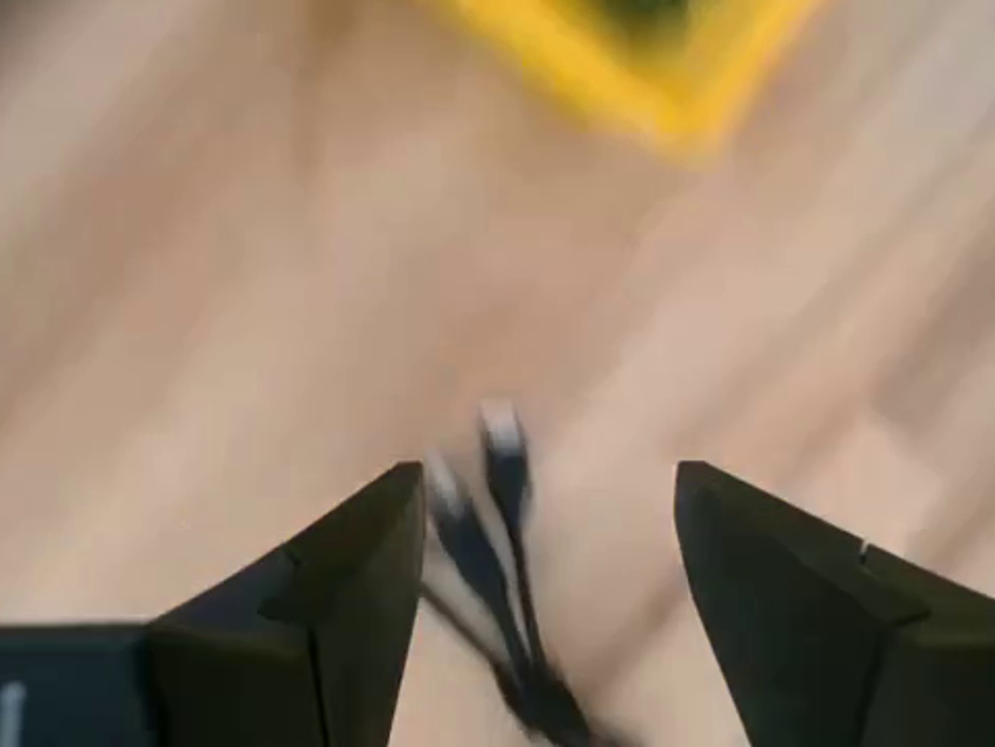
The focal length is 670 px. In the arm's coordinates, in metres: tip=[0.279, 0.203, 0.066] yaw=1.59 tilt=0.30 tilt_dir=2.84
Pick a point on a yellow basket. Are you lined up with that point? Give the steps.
Yellow basket: pixel (670, 86)
Where the gripper would land: (508, 434)
Offset right in the picture ≈ 0.023 m
Offset up in the picture ≈ 0.072 m
Picture right, in the arm's axes = (cos(yaw), sin(yaw)) = (cos(1.59), sin(1.59)) = (-0.019, 1.000)
Picture up, in the arm's axes = (-sin(yaw), cos(yaw)) = (-1.000, -0.019)
Move = offset right * picture right + offset up * picture up = 0.023 * (-0.019, 1.000) + 0.072 * (-1.000, -0.019) = (-0.072, 0.022) m
New position = tip + move = (0.279, 0.203) + (-0.072, 0.022) = (0.207, 0.225) m
Length of the move = sqrt((-0.072)^2 + 0.022^2) = 0.075 m
Lined up (within 0.02 m)? 0.075 >= 0.02, so no
